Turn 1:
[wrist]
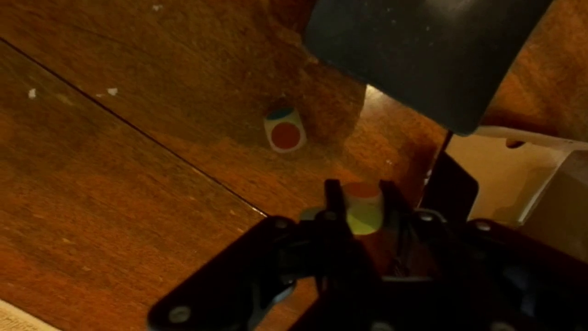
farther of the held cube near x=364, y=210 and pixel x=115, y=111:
Pixel x=115, y=111
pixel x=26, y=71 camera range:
17 cm
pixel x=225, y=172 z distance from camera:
21 cm
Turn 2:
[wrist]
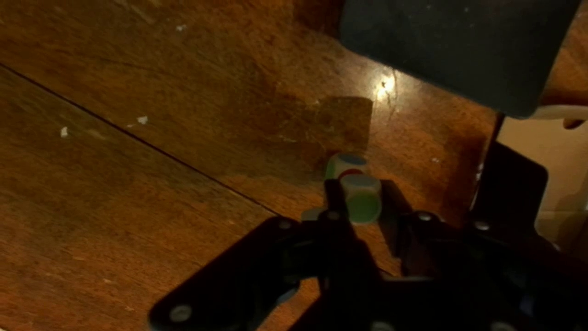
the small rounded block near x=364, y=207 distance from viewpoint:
15 cm
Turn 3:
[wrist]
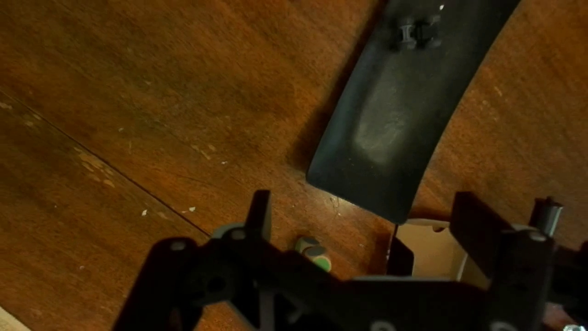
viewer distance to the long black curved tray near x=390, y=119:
30 cm
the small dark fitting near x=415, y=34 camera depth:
28 cm
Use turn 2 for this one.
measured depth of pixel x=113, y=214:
19 cm
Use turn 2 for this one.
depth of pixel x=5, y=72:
16 cm
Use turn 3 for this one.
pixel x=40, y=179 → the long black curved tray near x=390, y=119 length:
29 cm
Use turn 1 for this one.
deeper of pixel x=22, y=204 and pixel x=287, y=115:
Pixel x=22, y=204
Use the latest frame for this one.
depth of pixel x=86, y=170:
28 cm
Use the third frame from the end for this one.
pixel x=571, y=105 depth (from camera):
21 cm
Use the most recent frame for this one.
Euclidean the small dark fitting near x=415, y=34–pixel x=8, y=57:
32 cm
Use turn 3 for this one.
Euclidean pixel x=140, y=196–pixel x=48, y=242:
8 cm
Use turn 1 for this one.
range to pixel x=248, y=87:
18 cm
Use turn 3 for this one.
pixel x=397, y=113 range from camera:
30 cm
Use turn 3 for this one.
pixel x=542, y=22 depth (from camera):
31 cm
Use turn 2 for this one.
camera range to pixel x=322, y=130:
18 cm
